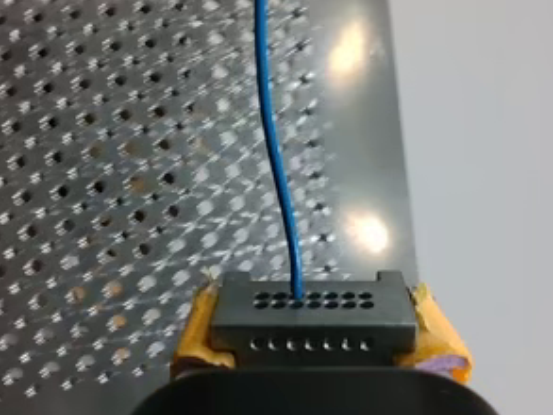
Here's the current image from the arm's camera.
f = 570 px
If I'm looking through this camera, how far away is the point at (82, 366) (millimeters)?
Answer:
338 mm
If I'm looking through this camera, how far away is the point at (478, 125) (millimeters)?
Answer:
379 mm
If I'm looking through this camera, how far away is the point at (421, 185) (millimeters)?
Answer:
377 mm
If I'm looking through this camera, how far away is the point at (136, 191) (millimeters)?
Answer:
342 mm
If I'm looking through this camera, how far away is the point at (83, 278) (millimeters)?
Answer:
337 mm
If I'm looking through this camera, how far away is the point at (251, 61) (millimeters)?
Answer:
353 mm
